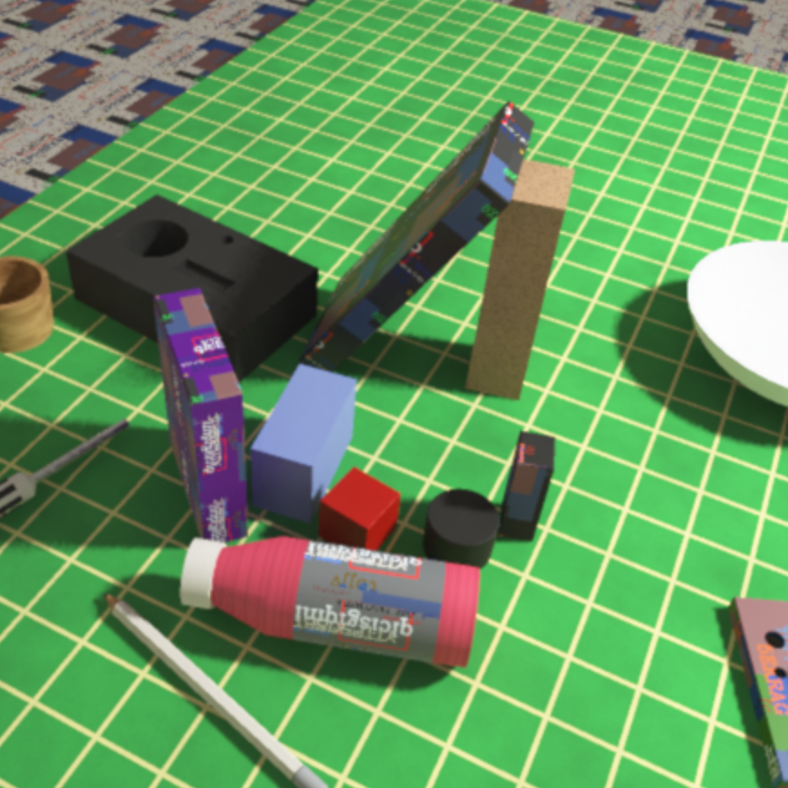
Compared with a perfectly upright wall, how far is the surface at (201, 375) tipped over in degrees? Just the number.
90
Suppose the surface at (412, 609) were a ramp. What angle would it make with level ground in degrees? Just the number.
36
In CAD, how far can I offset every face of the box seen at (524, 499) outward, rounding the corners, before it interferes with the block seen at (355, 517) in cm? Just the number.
5.2
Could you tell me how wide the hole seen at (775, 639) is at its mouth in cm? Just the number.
0.9
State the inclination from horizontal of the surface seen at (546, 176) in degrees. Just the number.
0
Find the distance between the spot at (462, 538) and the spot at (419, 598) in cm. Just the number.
5.6
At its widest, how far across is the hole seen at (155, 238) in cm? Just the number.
4.0
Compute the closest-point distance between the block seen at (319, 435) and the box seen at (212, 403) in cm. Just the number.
0.8
